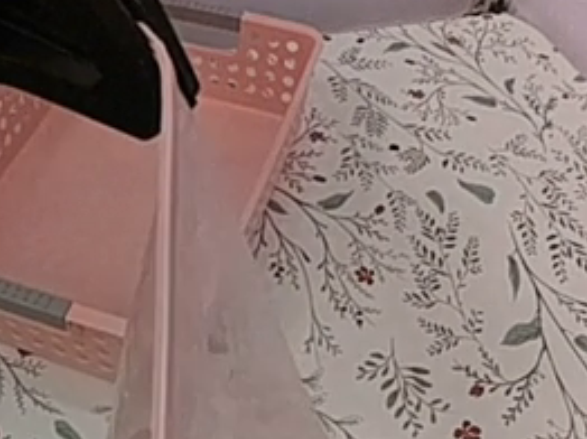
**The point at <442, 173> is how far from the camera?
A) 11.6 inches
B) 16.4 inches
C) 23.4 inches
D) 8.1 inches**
C)

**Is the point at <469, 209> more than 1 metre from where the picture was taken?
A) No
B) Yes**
A)

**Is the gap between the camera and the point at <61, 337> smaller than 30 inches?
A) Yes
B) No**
A)

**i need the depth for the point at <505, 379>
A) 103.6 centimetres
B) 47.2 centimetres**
B)

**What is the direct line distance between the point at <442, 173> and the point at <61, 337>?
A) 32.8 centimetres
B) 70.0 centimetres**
A)

